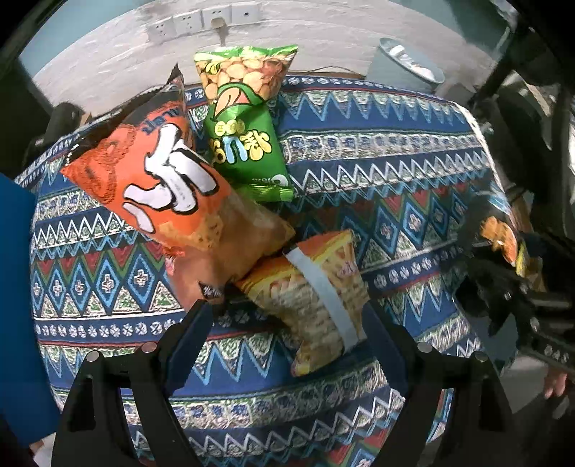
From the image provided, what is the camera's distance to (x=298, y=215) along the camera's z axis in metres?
0.178

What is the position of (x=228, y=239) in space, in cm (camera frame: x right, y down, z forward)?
(-2.9, -0.1, 10.7)

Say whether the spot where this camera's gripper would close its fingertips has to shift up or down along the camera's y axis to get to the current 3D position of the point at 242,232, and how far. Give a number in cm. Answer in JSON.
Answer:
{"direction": "up", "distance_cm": 3.9}

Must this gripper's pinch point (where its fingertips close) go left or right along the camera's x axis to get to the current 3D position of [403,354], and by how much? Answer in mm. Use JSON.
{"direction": "right", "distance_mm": 43}

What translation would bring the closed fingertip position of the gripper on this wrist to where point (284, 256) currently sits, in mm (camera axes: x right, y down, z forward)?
(-1, -25, 14)

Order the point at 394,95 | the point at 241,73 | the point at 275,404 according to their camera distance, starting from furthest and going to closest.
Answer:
the point at 394,95
the point at 275,404
the point at 241,73

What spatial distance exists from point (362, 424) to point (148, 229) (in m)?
0.216

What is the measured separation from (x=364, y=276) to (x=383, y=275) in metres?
0.018

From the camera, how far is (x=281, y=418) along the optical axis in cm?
13.3

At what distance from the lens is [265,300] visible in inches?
4.95

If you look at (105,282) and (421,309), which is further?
(421,309)

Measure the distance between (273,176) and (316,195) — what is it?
44 mm

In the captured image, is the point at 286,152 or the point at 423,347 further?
the point at 286,152

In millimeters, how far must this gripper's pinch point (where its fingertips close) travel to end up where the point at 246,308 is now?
45

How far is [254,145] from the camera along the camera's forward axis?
0.453 ft

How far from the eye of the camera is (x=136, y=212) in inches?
3.78

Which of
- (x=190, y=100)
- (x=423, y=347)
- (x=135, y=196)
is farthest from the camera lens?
(x=190, y=100)

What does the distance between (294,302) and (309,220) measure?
0.079 metres

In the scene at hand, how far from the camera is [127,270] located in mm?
149

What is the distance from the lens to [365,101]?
0.188 m

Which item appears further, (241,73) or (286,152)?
(286,152)

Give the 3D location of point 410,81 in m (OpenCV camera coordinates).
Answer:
(0.355, -0.458, 0.427)

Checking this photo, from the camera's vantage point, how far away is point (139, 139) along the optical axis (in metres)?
0.081

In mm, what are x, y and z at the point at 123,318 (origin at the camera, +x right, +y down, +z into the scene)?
(-136, 64, 139)

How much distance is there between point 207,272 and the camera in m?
0.113

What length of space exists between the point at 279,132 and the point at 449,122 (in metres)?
0.234

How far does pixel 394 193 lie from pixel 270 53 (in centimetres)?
16.7
